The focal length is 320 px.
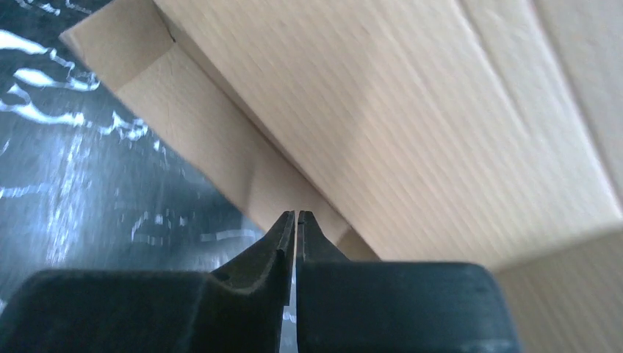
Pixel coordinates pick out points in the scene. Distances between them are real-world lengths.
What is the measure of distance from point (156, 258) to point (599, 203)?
217 millimetres

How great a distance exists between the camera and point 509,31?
0.091 m

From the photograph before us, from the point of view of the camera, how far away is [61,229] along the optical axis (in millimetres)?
171

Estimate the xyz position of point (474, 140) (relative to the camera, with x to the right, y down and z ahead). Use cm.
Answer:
(5.6, -1.3, 10.9)

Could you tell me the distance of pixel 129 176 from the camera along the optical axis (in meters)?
0.183

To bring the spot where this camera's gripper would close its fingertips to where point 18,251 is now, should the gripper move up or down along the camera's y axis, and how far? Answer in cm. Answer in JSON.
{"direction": "down", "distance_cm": 2.0}

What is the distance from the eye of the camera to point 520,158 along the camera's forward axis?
0.110 m

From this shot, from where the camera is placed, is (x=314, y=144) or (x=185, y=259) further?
(x=185, y=259)

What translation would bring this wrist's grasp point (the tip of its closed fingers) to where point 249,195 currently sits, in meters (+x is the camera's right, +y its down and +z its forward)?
(-0.034, -0.007, 0.063)

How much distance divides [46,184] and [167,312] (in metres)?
0.188

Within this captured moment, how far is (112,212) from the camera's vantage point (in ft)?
0.593

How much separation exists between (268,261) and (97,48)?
0.145 m

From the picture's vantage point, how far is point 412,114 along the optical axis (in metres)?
0.108

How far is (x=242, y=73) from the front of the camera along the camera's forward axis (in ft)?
0.359

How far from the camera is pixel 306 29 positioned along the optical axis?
9.9 cm

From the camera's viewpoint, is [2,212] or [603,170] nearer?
[603,170]

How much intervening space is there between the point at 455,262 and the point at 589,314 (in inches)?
5.05

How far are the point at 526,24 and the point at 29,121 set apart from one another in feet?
0.724

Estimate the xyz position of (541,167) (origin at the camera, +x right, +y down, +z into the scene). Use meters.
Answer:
(0.081, -0.004, 0.111)

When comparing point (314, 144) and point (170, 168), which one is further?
point (170, 168)

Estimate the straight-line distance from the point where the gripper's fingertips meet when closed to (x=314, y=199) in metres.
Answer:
0.084

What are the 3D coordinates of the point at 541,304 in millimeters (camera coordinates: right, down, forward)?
(91, 49, 125)

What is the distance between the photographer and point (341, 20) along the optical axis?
0.316 ft

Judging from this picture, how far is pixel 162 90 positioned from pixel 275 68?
0.365 feet

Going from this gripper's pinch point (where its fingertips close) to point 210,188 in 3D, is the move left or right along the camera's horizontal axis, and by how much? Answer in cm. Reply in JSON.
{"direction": "left", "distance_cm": 5.7}
